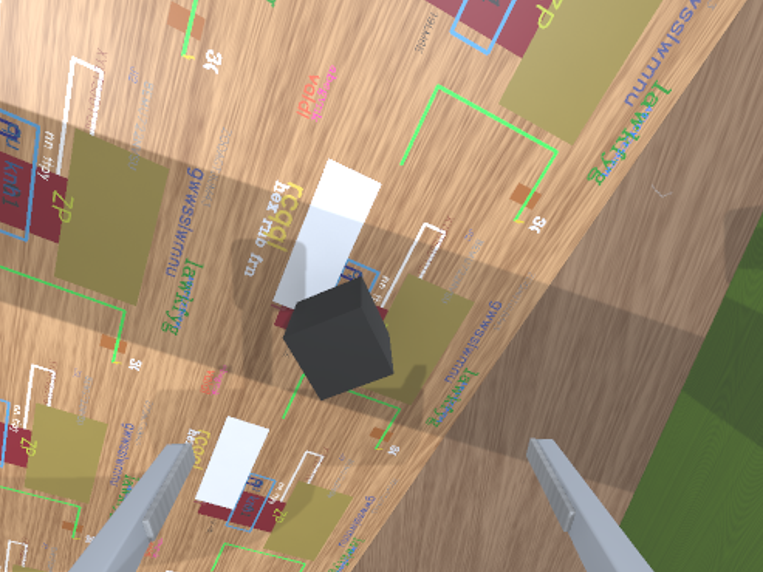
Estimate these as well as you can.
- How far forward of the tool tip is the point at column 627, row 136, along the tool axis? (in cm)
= 9.6
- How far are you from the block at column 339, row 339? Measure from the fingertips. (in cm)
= 6.0
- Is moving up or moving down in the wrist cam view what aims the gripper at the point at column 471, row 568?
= down
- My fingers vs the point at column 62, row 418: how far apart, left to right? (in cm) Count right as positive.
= -17.8
